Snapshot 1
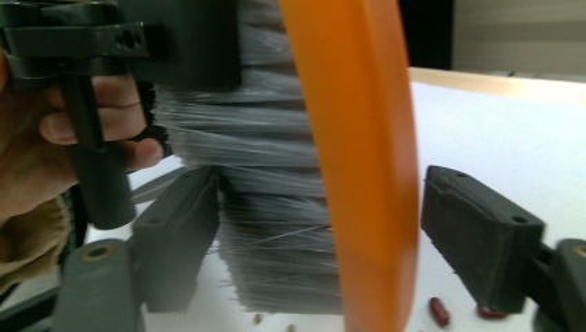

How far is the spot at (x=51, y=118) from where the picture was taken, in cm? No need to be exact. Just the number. 13
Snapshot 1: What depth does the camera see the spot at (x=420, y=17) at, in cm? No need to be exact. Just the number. 109
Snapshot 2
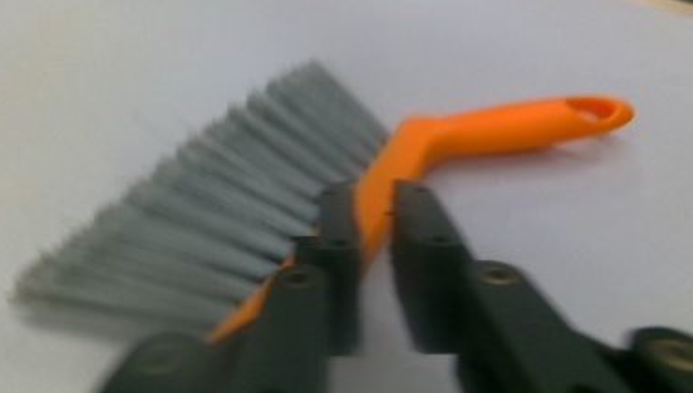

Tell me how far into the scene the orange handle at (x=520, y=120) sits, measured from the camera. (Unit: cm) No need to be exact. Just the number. 17
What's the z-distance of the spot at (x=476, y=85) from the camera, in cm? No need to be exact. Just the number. 21
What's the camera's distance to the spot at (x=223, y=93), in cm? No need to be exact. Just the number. 18
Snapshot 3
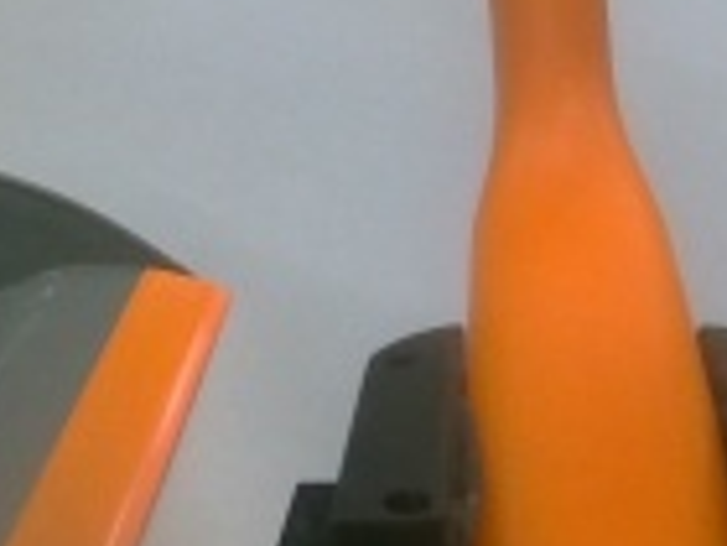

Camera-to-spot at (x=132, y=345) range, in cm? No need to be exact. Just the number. 21
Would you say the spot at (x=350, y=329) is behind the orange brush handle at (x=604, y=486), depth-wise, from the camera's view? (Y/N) Y
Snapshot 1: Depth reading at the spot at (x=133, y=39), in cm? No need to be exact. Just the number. 8
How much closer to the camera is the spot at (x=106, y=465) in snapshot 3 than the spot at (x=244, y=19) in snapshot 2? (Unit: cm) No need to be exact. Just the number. 4
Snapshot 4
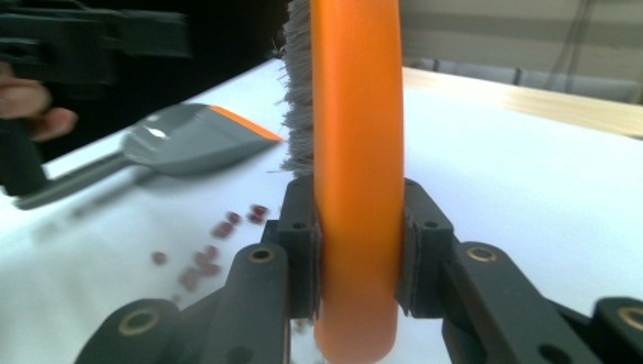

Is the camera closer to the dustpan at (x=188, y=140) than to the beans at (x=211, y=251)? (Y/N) N
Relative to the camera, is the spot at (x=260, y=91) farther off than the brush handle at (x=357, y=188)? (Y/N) Y
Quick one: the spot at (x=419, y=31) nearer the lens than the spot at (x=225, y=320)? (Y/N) N
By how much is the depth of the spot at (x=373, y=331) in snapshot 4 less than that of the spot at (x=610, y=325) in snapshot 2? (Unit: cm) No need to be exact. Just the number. 5
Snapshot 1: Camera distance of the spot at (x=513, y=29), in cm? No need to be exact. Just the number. 122
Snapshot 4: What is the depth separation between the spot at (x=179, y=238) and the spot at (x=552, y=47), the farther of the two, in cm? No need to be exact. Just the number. 88
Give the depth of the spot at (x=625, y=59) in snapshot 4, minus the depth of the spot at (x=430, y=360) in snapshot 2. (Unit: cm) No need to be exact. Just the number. 94
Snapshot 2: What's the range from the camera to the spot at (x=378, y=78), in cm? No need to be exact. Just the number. 20
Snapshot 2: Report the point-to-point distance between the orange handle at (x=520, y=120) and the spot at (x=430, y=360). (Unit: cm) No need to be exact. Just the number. 11
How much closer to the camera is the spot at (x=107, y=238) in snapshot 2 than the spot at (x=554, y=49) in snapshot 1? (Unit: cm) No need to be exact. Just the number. 102
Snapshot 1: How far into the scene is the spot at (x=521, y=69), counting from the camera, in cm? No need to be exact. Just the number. 125
